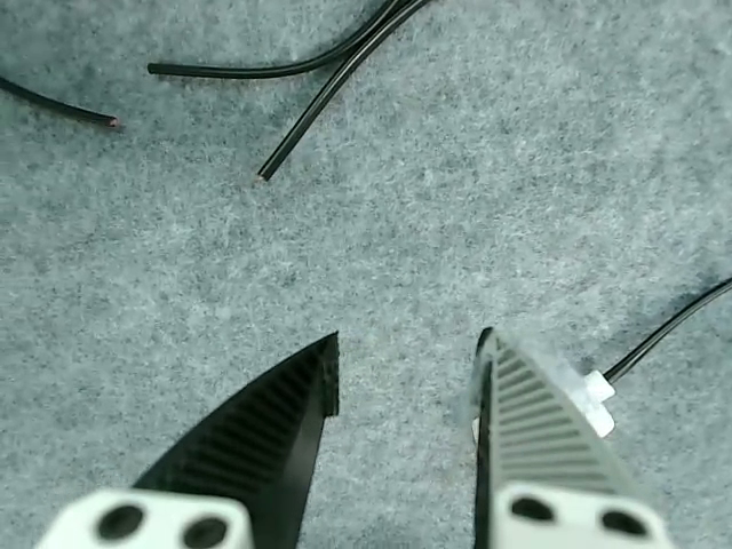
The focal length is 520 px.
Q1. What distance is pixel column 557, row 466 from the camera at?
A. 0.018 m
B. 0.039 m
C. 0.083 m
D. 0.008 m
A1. C.

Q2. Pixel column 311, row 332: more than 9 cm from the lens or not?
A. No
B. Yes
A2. B.

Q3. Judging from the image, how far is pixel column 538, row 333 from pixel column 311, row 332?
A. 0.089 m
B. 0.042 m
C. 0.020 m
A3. A.

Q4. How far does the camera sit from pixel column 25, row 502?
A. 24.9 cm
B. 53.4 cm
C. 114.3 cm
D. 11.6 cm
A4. A.

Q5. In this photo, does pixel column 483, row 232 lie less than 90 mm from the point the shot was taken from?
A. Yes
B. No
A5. B.

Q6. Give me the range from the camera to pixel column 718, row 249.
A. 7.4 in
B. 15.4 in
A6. A.

